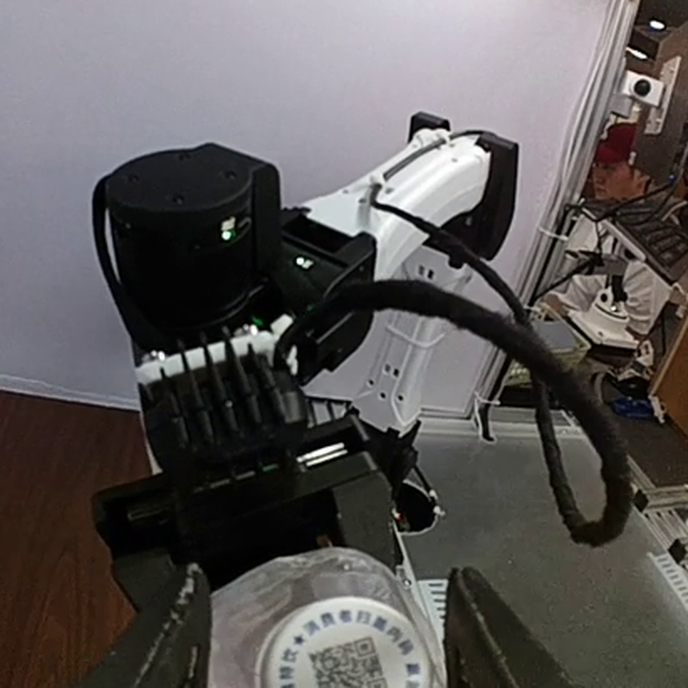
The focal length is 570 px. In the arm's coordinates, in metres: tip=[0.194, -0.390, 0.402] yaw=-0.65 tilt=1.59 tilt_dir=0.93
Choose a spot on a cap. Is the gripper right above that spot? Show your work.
Cap: at (346, 638)
Going straight down, the gripper lands at: (327, 596)
Error right in the image ≈ 0.003 m
Error up in the image ≈ -0.008 m
Image right, in the arm's axes = (cos(yaw), sin(yaw)) = (cos(-0.65), sin(-0.65)) = (0.796, -0.605)
Image up, in the arm's axes = (-sin(yaw), cos(yaw)) = (0.605, 0.796)
Move = error right × image right + error up × image up = 0.003 × (0.796, -0.605) + (-0.008) × (0.605, 0.796) = (-0.002, -0.008) m
Goal = tip + move = (0.194, -0.390) + (-0.002, -0.008) = (0.192, -0.398) m
Distance to move = √((-0.002)² + (-0.008)²) = 0.008 m
Lined up (within 0.02 m)? 0.008 < 0.02, so yes
